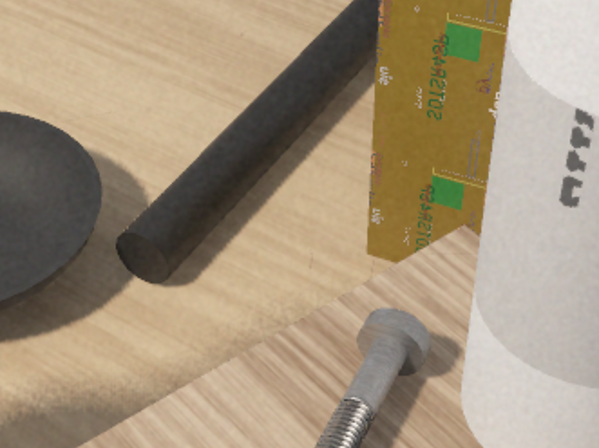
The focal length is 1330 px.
distance camera the bolt at (386, 360)
Measure in cm.
=> 34.8 cm
What depth would a depth sensor at the camera report for the surface at (290, 414) (cm)?
=> 35.3 cm
does the surface at (275, 105) exceed 70 cm in distance from the camera
=> No
